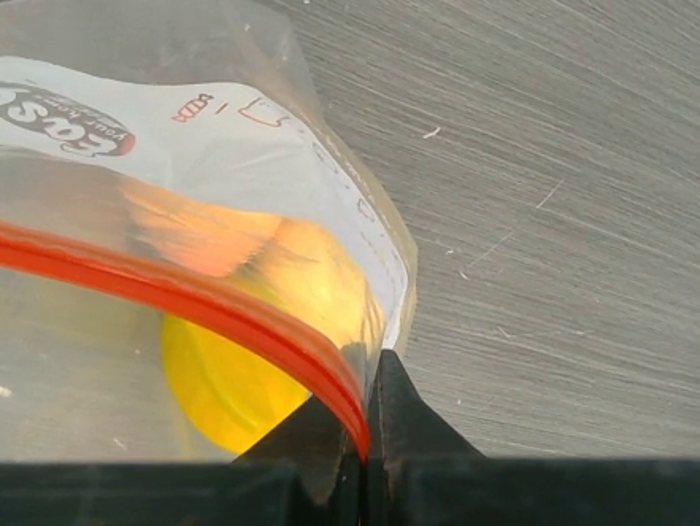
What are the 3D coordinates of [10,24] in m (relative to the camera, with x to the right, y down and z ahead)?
(-0.162, -0.114, 0.307)

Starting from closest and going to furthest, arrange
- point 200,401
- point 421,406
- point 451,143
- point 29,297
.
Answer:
point 421,406 < point 29,297 < point 200,401 < point 451,143

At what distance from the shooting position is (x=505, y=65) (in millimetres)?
389

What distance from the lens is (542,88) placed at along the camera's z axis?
398 millimetres

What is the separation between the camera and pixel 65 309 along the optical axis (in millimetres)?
321

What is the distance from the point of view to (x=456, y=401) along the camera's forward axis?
0.396m

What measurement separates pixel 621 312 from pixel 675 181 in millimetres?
102

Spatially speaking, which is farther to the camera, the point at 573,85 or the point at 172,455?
the point at 573,85

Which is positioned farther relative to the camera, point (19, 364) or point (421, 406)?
point (19, 364)

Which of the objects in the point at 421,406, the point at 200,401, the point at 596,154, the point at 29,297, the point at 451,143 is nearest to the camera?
the point at 421,406

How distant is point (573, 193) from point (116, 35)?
0.290 metres

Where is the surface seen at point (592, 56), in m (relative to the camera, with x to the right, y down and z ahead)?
(0.161, -0.136, 0.409)

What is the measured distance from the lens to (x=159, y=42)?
12.88 inches

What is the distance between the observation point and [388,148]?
1.211ft

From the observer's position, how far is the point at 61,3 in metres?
0.312

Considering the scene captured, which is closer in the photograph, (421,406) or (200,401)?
(421,406)

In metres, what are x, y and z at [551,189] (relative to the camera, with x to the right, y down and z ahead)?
(0.133, -0.048, 0.406)

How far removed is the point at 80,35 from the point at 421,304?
0.769 feet

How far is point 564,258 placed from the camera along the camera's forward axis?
41.3cm

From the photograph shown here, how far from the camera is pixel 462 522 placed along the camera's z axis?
0.032 metres

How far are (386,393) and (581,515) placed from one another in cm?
7.9

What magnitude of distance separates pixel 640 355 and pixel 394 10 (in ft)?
0.957

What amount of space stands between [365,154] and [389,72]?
50 mm
